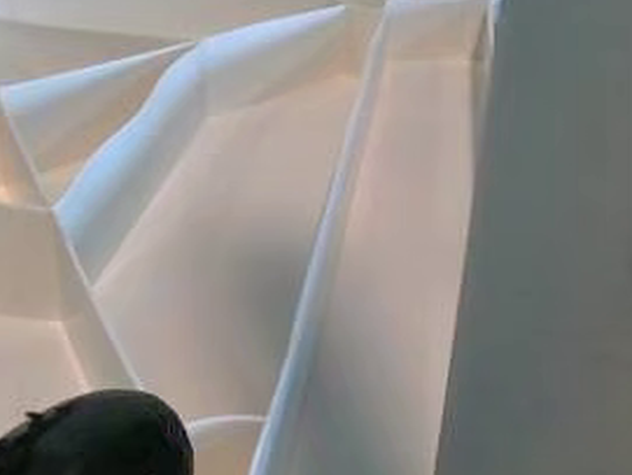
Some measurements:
If you stretched a string from the spot at (45,66) straight to the spot at (103,415), how long would it be?
1) 0.320 m
2) 0.616 m
3) 1.183 m
4) 2.275 m
Answer: 1
How far from the camera would you say the spot at (103,64) is?
1) 0.201 m
2) 0.352 m
Answer: 2
Depth estimate for the spot at (103,415), please.
1) 0.049 m
2) 0.015 m
3) 0.087 m
4) 0.027 m
Answer: 3
What is the distance between the camera and the spot at (45,66)?
1) 0.384 m
2) 0.559 m
Answer: 1
Which would the camera see as farther away: the spot at (143,119) or the spot at (448,59)?
1) the spot at (448,59)
2) the spot at (143,119)
Answer: 1
Identify the one closer to the camera: the spot at (409,68) or the spot at (180,462).
1) the spot at (180,462)
2) the spot at (409,68)
Answer: 1
Please estimate how far the spot at (180,462) lies from the spot at (143,119).
1) 0.335 m
2) 0.232 m
Answer: 2
The spot at (448,59) is how far from the spot at (103,64)?
1) 0.770 m
2) 0.370 m
3) 1.602 m
4) 0.178 m
Answer: 4
